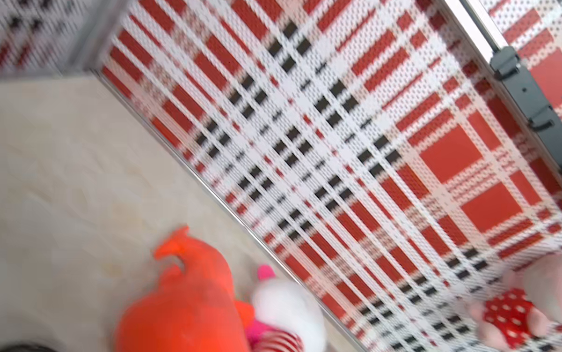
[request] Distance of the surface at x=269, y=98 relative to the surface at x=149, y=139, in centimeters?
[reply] I get 21.2 cm.
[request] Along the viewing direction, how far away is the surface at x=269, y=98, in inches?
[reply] Depth: 21.7 in.
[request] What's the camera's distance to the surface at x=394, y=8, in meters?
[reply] Roughly 0.468 m from the viewpoint.
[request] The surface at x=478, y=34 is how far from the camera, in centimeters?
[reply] Roughly 43.1 cm.
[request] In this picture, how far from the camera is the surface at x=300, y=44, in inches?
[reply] 20.1 in.
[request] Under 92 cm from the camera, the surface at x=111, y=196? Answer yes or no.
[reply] Yes.
